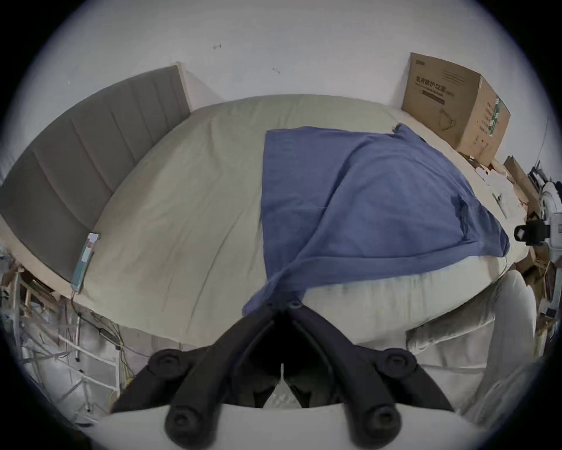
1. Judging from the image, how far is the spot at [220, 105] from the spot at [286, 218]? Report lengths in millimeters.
963mm
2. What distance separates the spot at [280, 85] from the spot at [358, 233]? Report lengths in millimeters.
Close to 1048mm.
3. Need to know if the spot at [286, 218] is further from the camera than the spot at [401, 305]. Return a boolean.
true
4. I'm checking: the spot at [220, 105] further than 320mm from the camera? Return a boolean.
true
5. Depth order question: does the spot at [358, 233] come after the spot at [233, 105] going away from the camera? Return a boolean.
false
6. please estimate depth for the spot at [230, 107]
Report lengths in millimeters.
I'd say 693mm.
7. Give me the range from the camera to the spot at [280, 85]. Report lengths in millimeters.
Around 788mm.
